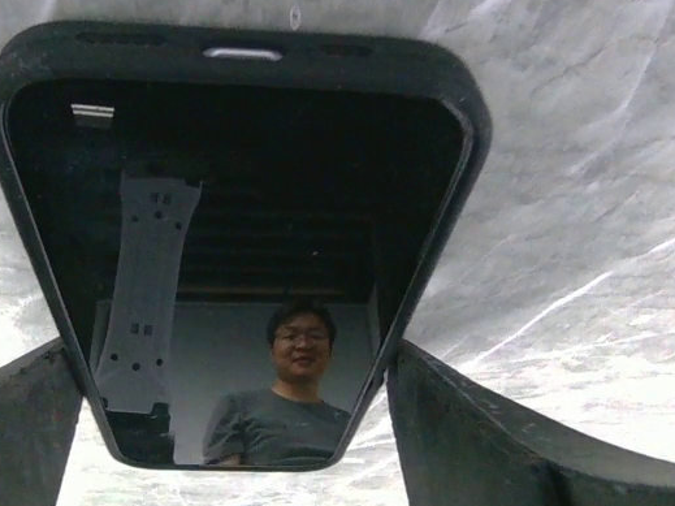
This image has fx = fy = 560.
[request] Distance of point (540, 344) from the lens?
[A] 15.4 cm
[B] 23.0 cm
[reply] A
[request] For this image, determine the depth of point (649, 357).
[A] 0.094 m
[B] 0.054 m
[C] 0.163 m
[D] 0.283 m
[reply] C
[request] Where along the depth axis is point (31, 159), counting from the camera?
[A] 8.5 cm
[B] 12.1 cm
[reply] A
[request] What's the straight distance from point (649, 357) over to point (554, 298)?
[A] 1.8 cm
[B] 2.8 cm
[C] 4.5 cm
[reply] C
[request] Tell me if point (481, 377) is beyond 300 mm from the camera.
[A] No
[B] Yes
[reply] A
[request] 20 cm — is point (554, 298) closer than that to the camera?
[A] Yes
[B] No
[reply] A
